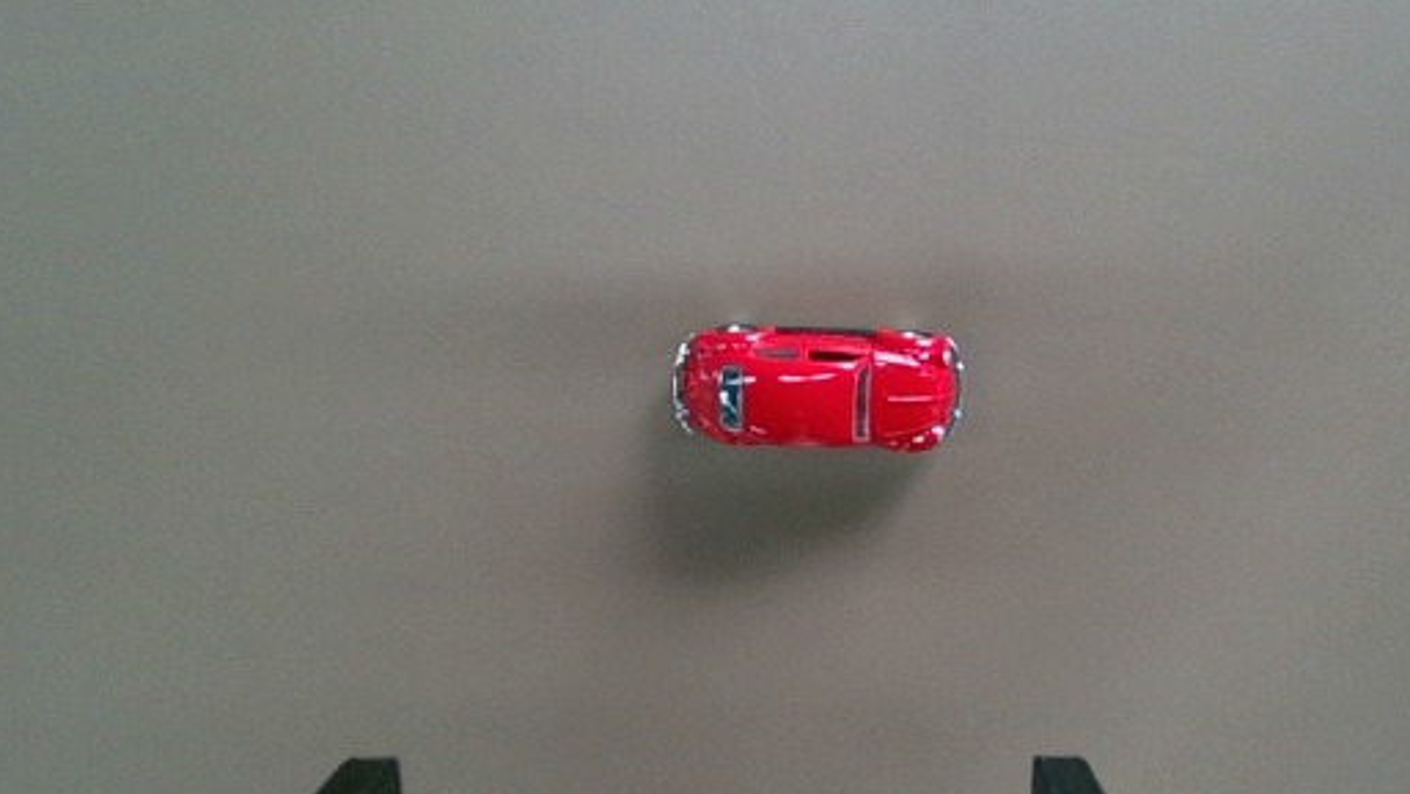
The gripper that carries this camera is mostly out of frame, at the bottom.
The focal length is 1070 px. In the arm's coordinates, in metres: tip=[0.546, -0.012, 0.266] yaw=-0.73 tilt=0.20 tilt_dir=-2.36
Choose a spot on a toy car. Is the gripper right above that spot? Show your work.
Toy car: at (773, 386)
Going straight down, the gripper lands at: (764, 365)
Gap right in the picture ≈ 0.004 m
Gap up in the picture ≈ -0.007 m
Picture right, in the arm's axes = (cos(yaw), sin(yaw)) = (cos(-0.73), sin(-0.73)) = (0.745, -0.667)
Picture up, in the arm's axes = (-sin(yaw), cos(yaw)) = (0.667, 0.745)
Move = gap right · picture right + gap up · picture up = 0.004 · (0.745, -0.667) + (-0.007) · (0.667, 0.745) = (-0.002, -0.008) m
Goal = tip + move = (0.546, -0.012) + (-0.002, -0.008) = (0.544, -0.020) m
Length of the move = √((-0.002)² + (-0.008)²) = 0.008 m
Lined up (within 0.02 m)? 0.008 < 0.02, so yes
